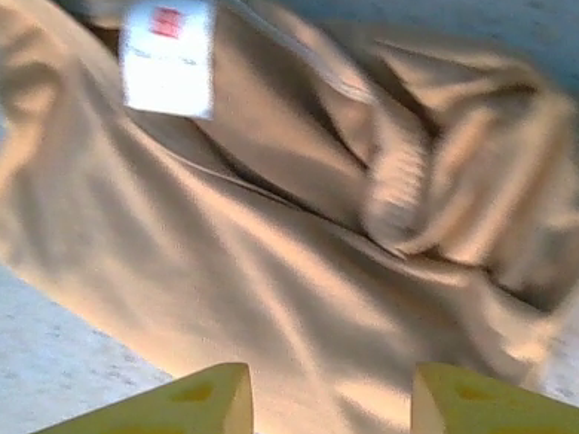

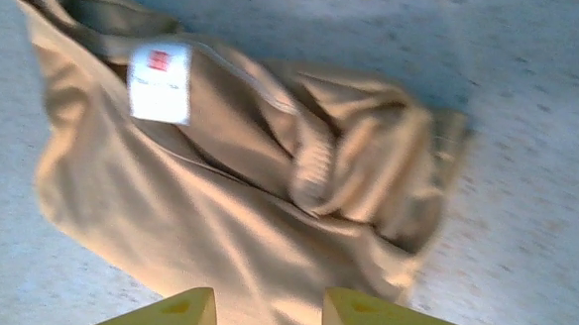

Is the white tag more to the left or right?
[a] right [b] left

b

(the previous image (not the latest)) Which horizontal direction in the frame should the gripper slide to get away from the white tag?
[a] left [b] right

b

